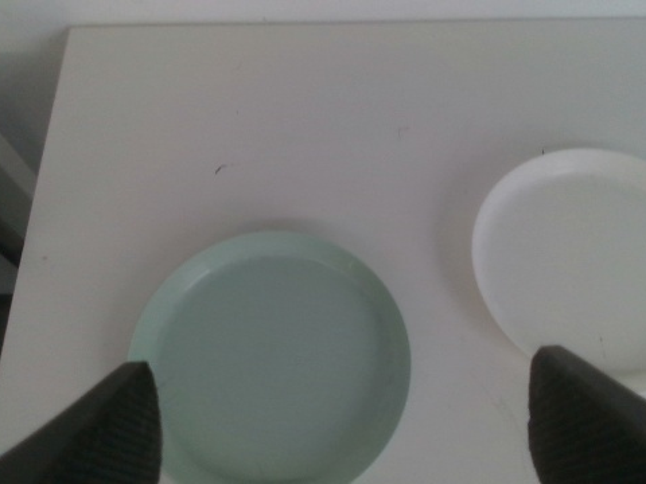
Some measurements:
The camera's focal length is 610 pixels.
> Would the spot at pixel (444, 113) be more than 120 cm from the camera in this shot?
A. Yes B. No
B
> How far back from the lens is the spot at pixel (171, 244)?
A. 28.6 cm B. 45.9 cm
B
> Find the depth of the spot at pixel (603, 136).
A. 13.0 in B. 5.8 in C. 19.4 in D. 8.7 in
C
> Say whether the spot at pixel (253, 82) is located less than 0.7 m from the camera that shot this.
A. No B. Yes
B
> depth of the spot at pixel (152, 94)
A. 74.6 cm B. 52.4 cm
B
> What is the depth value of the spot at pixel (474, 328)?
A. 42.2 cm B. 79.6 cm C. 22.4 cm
A
